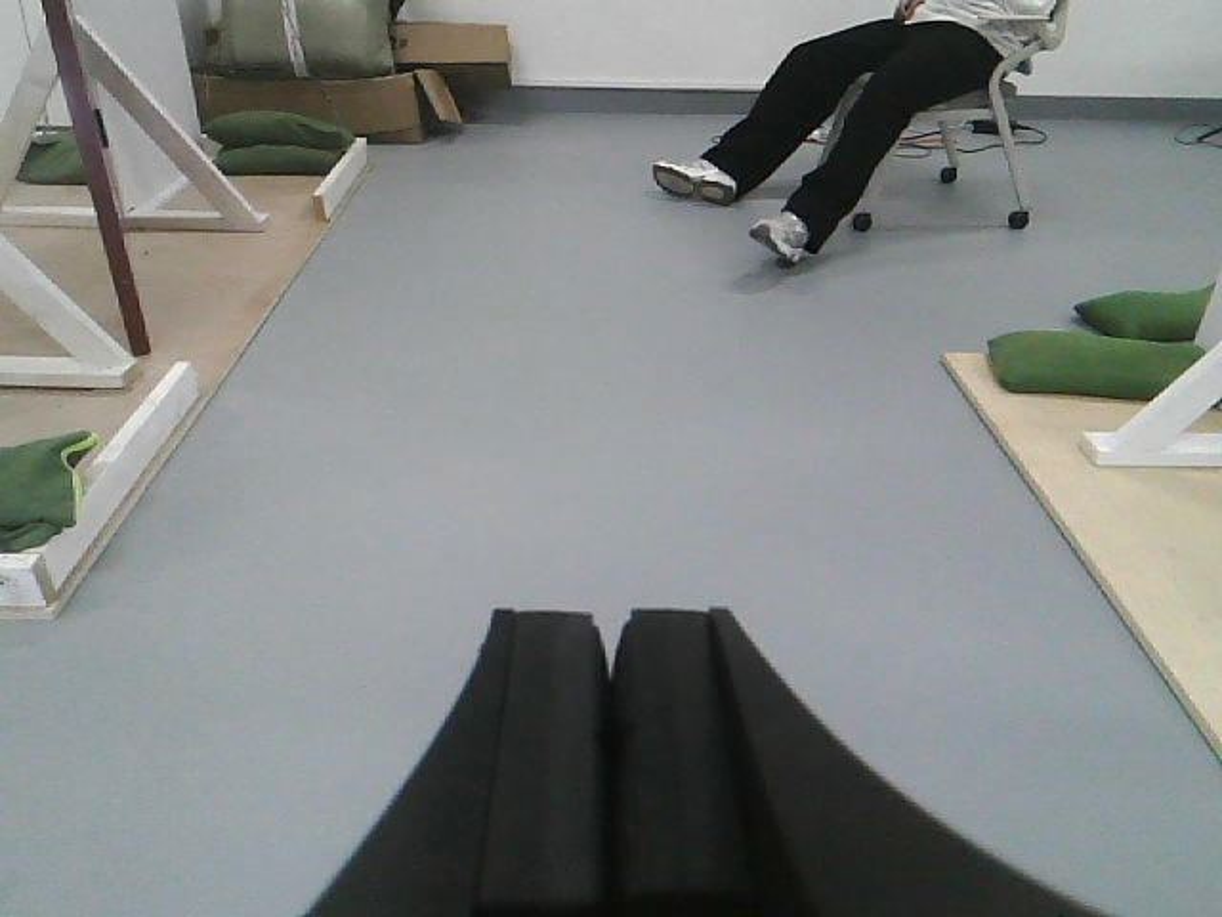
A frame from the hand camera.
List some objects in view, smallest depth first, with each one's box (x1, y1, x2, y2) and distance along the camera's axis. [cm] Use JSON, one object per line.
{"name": "white wooden frame", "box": [0, 361, 200, 619], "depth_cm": 132.8}
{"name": "green sandbag", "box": [0, 430, 97, 552], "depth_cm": 137.5}
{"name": "wooden board", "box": [943, 353, 1222, 758], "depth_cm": 155.8}
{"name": "white wooden frame", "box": [1081, 273, 1222, 466], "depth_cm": 171.9}
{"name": "dark brown pole", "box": [42, 0, 151, 355], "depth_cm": 176.3}
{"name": "white wooden frame", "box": [0, 235, 136, 388], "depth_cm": 190.6}
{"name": "green sandbag", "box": [987, 331, 1205, 399], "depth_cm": 197.0}
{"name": "green sandbag", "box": [1075, 285, 1214, 342], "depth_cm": 218.6}
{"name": "wooden board", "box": [0, 176, 328, 619], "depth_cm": 231.5}
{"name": "green sandbag", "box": [202, 111, 355, 151], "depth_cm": 310.8}
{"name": "green sandbag", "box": [216, 145, 342, 176], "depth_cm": 312.7}
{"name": "green sandbag", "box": [218, 0, 395, 78], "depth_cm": 338.1}
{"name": "cardboard box", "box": [193, 71, 462, 143], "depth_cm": 352.2}
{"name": "cardboard box", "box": [391, 21, 512, 97], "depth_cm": 367.1}

